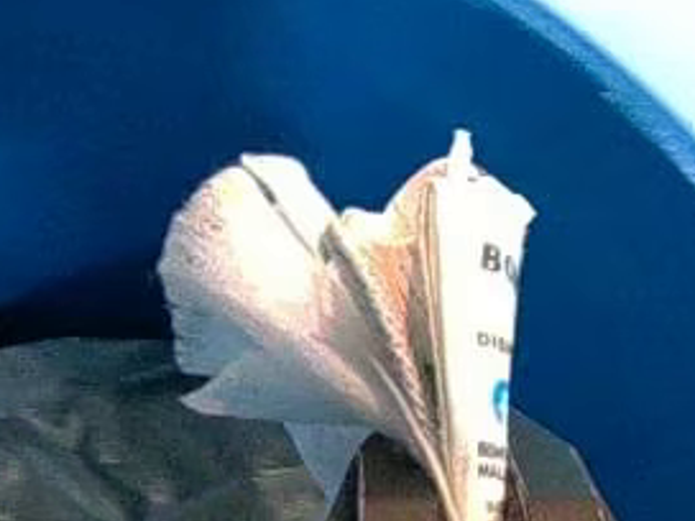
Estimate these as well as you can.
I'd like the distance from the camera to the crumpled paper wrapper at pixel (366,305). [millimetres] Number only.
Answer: 98
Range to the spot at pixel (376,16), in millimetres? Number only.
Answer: 249
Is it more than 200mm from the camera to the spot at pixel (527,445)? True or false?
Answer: false
